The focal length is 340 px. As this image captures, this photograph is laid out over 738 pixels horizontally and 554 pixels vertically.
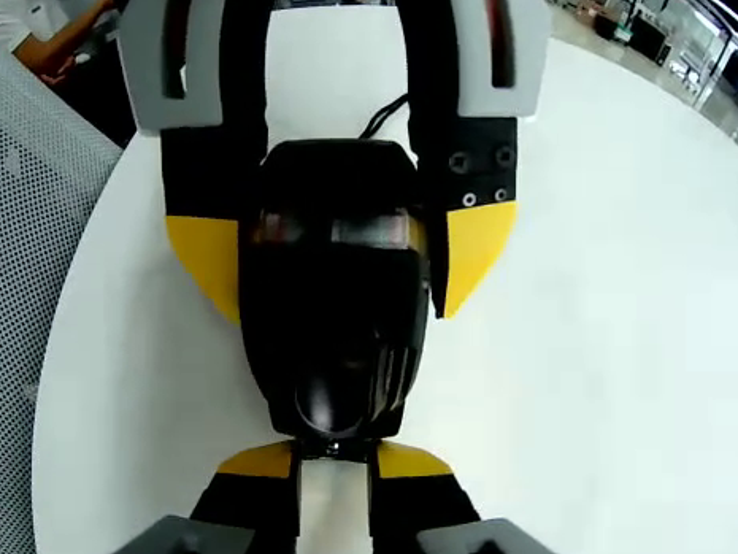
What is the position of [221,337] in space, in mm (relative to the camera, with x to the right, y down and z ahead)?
(-66, 27, 139)

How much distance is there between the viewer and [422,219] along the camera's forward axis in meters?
0.076

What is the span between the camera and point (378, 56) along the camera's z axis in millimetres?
250

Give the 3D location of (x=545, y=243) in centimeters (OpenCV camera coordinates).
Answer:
(9.9, -1.9, 17.0)

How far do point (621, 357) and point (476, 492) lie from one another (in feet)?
0.353

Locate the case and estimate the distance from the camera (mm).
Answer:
(335, 303), 69 mm

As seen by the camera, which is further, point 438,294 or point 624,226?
point 624,226

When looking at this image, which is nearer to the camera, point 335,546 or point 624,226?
point 335,546

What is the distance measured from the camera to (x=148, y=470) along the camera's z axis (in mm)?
109

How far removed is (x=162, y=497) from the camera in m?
0.104

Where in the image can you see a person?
(21, 5)

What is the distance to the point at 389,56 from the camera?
0.822 ft

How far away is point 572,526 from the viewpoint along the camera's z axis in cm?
10.5

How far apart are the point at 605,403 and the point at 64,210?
1.196 ft

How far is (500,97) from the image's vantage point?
0.214ft

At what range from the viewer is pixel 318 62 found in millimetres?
243

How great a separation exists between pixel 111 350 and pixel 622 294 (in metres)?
0.287

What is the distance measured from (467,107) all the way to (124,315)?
0.177 m

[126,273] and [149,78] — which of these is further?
[126,273]
